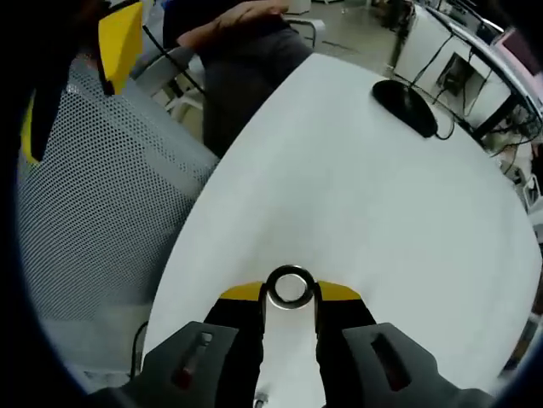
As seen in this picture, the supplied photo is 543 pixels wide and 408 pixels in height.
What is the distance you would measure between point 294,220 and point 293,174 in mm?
50

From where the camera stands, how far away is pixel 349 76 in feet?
0.70

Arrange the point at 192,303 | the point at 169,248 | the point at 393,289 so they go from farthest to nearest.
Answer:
the point at 169,248 → the point at 192,303 → the point at 393,289

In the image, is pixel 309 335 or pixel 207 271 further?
pixel 207 271

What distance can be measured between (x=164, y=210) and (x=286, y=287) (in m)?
0.16

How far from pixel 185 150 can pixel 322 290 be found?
18.5 cm

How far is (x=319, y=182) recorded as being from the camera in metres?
0.18

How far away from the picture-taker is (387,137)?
18.3cm

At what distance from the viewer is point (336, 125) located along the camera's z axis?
197mm

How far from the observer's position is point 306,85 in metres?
0.22

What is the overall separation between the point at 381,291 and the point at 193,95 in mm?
1586

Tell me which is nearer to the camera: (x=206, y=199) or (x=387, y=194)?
(x=387, y=194)

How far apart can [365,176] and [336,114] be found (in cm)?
9.0

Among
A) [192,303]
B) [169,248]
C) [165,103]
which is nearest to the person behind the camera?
[192,303]

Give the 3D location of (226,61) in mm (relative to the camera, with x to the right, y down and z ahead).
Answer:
(-184, -543, 511)

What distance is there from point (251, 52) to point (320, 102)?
0.55 meters

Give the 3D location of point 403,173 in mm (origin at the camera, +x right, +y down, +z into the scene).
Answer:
(156, -36, 170)

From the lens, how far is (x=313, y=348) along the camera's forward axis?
0.14 metres

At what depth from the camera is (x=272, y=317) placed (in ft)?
0.52

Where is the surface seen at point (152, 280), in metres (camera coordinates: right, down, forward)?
(-0.177, 0.111, 0.203)

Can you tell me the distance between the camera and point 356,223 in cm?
16.8

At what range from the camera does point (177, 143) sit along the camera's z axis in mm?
164

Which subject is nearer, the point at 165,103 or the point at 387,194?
the point at 387,194
